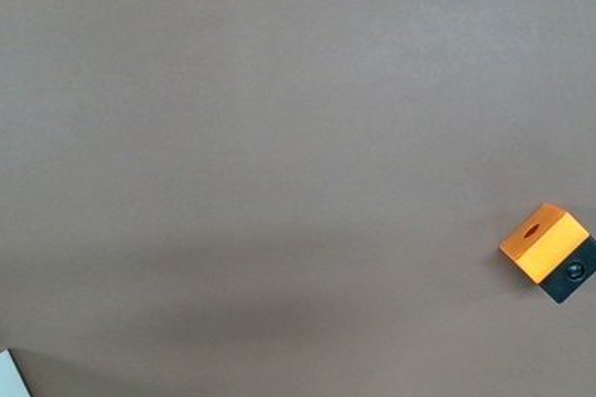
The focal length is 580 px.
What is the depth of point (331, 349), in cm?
67.9
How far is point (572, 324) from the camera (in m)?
0.666
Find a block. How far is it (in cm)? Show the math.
Pixel: (553, 245)
Opposite edges: (525, 221), (585, 280)
Size in the image = √((585 - 525)² + (280 - 221)²) = 84 px
Real size ≈ 8.8 cm
Distance from the camera = focal length × real size / size in the image = 580 × 8.8 / 84 = 60.8 cm
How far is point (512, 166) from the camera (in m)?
0.643
